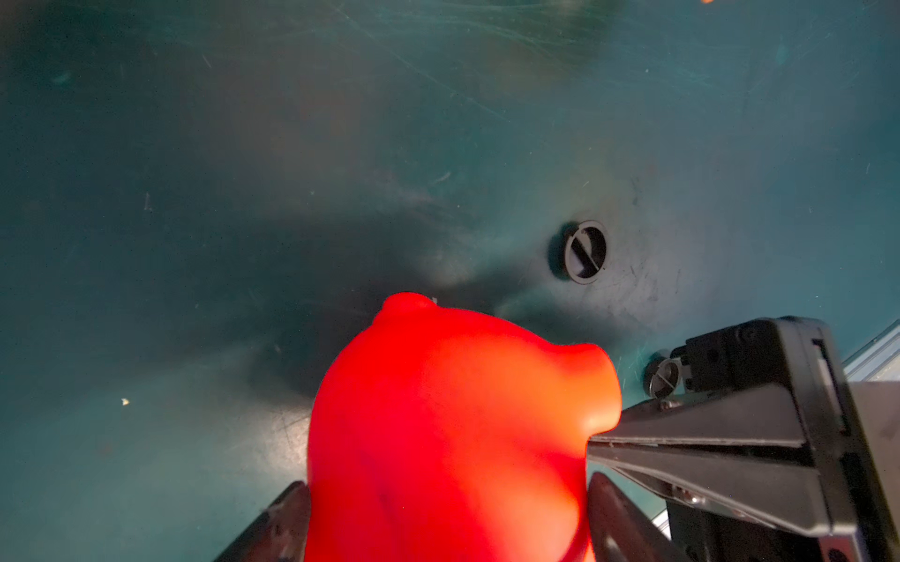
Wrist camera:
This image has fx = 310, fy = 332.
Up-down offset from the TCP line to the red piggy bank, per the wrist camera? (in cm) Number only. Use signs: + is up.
1.9
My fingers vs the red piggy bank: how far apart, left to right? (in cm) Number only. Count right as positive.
0.4
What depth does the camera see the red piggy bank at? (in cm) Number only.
8.9
